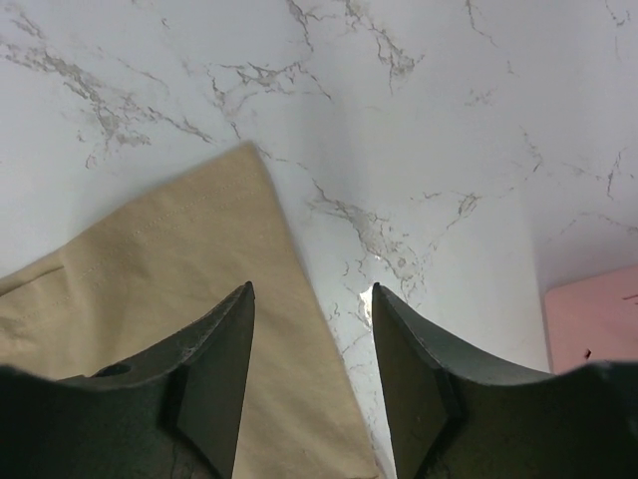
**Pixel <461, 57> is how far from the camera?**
Roughly 17.8 centimeters.

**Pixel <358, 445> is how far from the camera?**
Roughly 21.7 centimeters.

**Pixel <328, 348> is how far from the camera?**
Roughly 20.5 centimeters.

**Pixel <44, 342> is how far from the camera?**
Roughly 20.0 centimeters.

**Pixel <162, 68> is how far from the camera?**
Roughly 17.5 centimeters.

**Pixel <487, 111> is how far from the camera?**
Roughly 18.3 centimeters.

